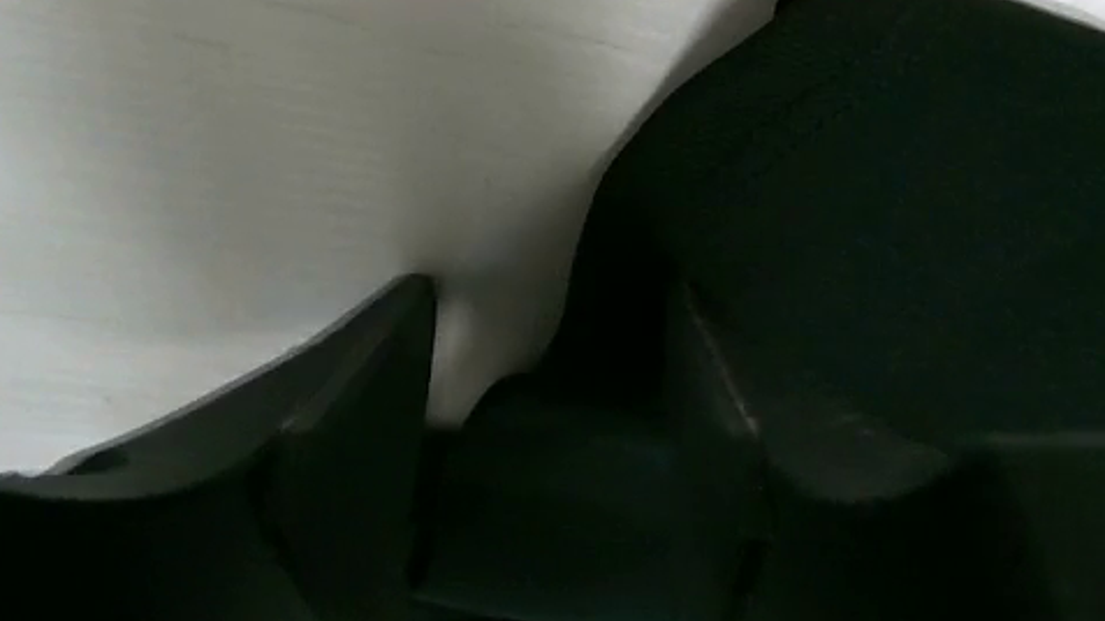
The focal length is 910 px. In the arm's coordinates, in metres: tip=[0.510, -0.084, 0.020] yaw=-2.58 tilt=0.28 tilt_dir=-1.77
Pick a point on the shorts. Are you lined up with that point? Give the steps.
Shorts: at (1013, 235)
Where the gripper would land: (541, 283)
Gap right in the image ≈ 0.080 m
Gap up in the image ≈ 0.004 m
Image right, in the arm's axes = (cos(yaw), sin(yaw)) = (cos(-2.58), sin(-2.58)) = (-0.846, -0.533)
Image up, in the arm's axes = (-sin(yaw), cos(yaw)) = (0.533, -0.846)
Move = gap right × image right + gap up × image up = 0.080 × (-0.846, -0.533) + 0.004 × (0.533, -0.846) = (-0.066, -0.046) m
Target = tip + move = (0.510, -0.084) + (-0.066, -0.046) = (0.444, -0.130) m
Length of the move = √((-0.066)² + (-0.046)²) = 0.080 m
Lined up (within 0.02 m)? 0.080 ≥ 0.02, so no
